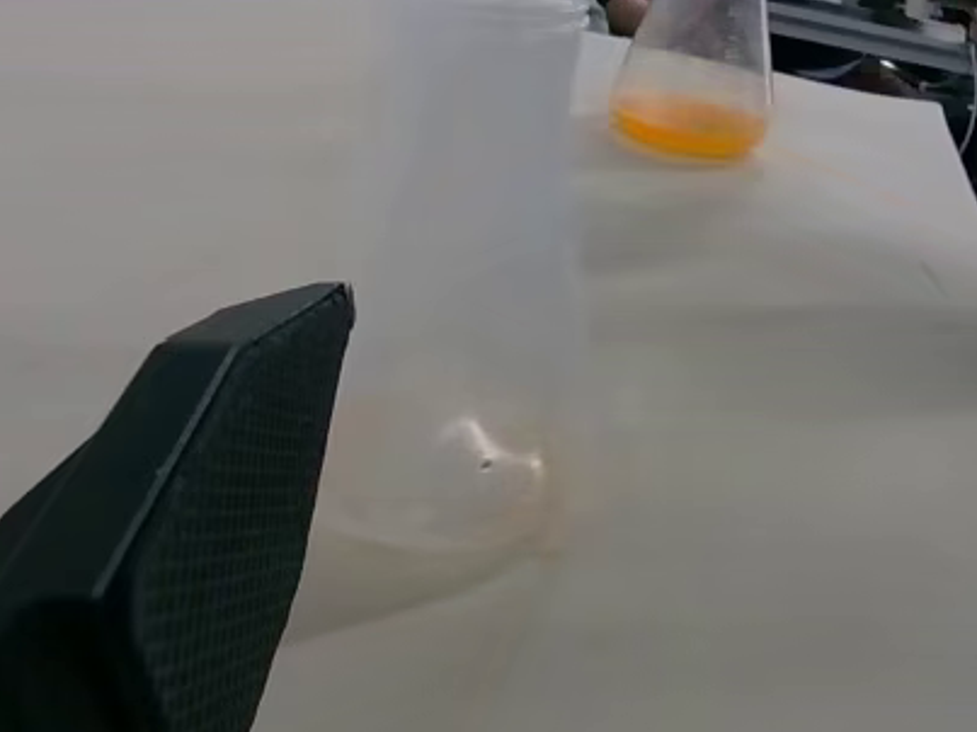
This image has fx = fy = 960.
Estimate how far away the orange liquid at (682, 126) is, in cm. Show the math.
True size: about 8.3 cm
Edge pixels: (613, 112), (760, 142)
Apparent size = sqrt((760 - 613)^2 + (142 - 112)^2) = 150 px
Distance from the camera = focal length * true size / apparent size = 960 * 8.3 / 150 = 53.1 cm
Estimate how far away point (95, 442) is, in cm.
6.5
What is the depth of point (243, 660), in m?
0.071
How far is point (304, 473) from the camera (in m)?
0.085
